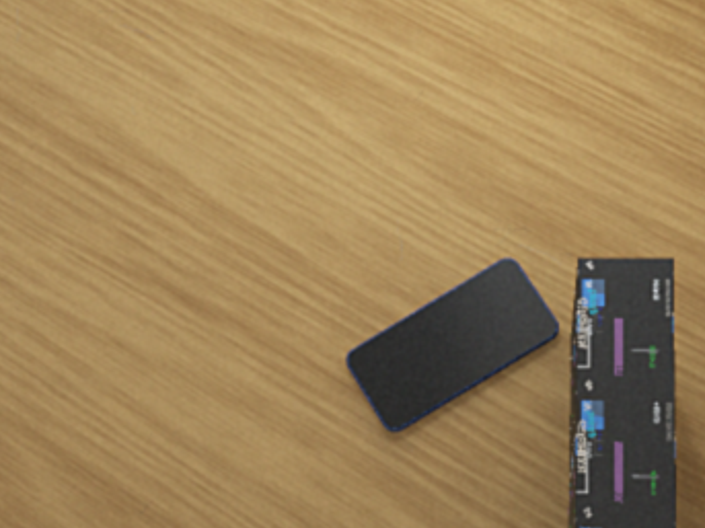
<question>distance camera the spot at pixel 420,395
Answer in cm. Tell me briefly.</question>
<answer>I'd say 104.1 centimetres.</answer>
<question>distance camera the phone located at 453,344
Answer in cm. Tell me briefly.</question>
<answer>I'd say 105.1 centimetres.</answer>
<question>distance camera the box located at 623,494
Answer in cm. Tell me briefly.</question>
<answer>I'd say 82.1 centimetres.</answer>
